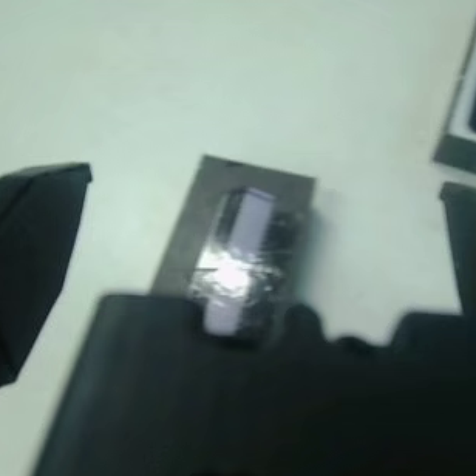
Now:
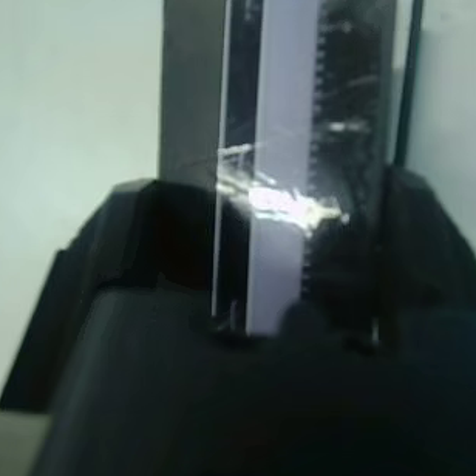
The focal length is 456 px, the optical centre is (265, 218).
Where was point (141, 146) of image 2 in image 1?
[387, 68]
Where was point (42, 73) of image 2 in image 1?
[321, 15]
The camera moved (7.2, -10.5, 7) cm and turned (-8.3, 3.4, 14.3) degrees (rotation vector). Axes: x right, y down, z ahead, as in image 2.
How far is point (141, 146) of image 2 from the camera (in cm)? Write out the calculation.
Same point in image 1: (387, 68)
Lens distortion: small
Without the rotation = (387, 68) rotated by (8.3, -3.4, -14.3) degrees = (314, -31)
Parallax in y = -31 - 146 = -177 px
Pixels from centre = -31 - 218 = -249 px
Depth = (focal length × move down - pixels from centre × move ahead) / parallax = (456 × (-10.5) - (-249) × 7) / (-177) = (-4788 - (-1743)) / (-177) = -3045 / (-177) = 17.2 cm
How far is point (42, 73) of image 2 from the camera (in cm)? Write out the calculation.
Same point in image 1: (321, 15)
Lens distortion: small
Without the rotation = (321, 15) rotated by (8.3, -3.4, -14.3) degrees = (233, -74)
Parallax in x = 233 - 42 = 191 px
Pixels from centre = 233 - 265 = -32 px
Depth = (focal length × move right - pixels from centre × move ahead) / parallax = (456 × 7.2 - (-32) × 7) / 191 = (3283.2 - (-224)) / 191 = 3507.2 / 191 = 18.4 cm
